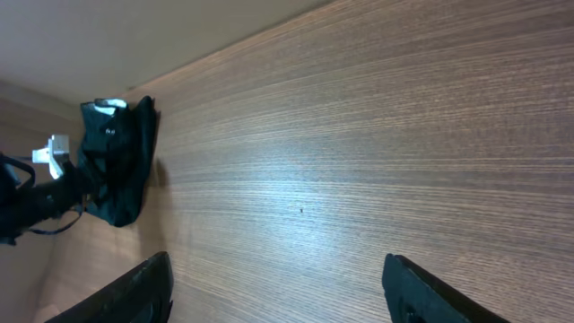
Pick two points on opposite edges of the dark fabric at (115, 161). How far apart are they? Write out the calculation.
Actual size ≈ 22.1 cm
Edge pixels: (112, 224), (119, 108)
Apparent size = √((119 − 112)² + (224 − 108)²) = 116 px
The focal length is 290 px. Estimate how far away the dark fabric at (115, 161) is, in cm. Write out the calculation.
Depth = focal length × actual size ÷ apparent size = 290 × 22.1 ÷ 116 = 55.2 cm
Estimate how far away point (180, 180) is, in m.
0.48
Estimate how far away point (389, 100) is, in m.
0.29
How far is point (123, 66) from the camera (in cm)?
59.9
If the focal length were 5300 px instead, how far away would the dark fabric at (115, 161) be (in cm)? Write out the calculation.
Depth = focal length × actual size ÷ apparent size = 5300 × 22.1 ÷ 116 = 1009.7 cm
